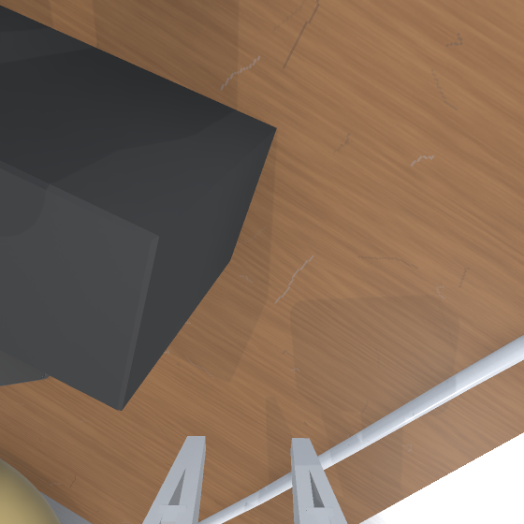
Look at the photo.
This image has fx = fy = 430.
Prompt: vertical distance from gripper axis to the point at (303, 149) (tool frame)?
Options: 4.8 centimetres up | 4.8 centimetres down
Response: 4.8 centimetres up

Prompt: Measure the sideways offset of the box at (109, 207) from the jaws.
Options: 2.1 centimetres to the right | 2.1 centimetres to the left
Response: 2.1 centimetres to the left

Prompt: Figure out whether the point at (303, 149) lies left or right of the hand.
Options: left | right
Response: right

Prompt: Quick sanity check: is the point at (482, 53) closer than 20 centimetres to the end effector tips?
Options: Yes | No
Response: Yes

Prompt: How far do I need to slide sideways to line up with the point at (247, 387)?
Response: 0.3 centimetres to the left

